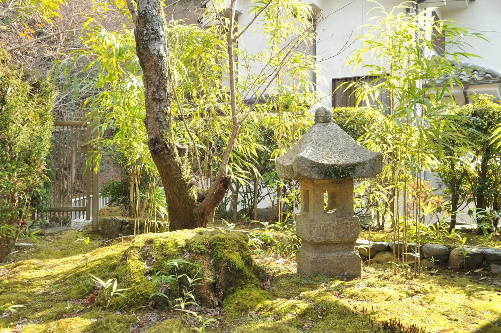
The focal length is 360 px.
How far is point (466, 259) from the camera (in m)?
3.54
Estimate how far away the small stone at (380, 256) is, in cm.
388.5
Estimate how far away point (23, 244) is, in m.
4.55
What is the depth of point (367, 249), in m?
3.94
